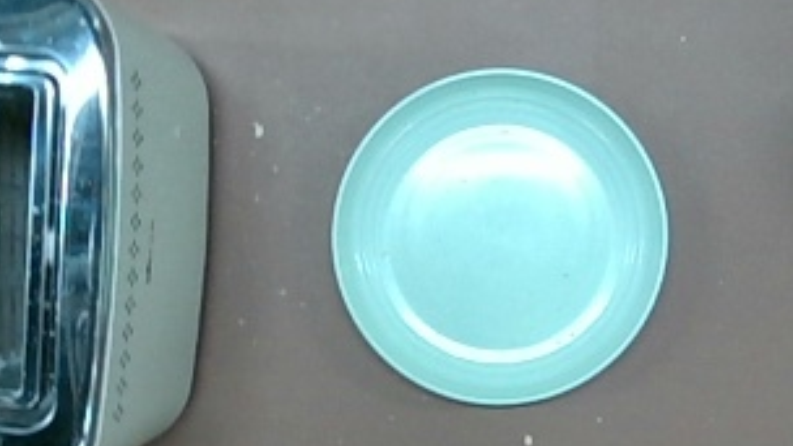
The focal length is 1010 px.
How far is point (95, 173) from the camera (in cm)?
44.4
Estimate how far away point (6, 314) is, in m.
0.486
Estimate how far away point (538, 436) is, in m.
0.634
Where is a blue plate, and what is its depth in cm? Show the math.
Location: (502, 207)
Endpoints: (332, 237), (666, 237)
Apparent size = 666 - 332 = 334 px
Physical size: about 19.9 cm
Depth = focal length * physical size / apparent size = 1010 * 19.9 / 334 = 60.2 cm
